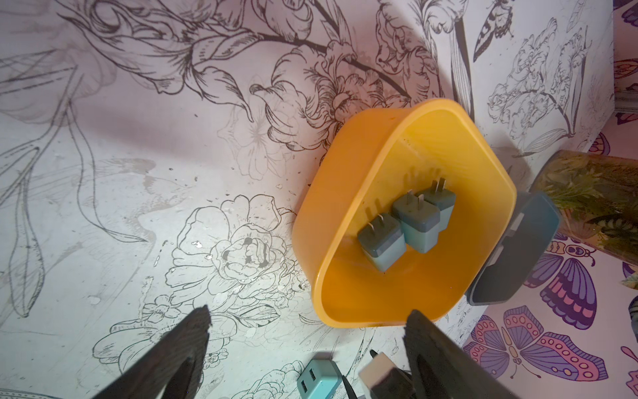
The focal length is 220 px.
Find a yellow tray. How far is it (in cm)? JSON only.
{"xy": [310, 224], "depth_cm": 16.0}
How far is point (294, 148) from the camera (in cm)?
17.0
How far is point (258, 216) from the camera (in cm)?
17.6
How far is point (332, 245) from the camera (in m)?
0.133
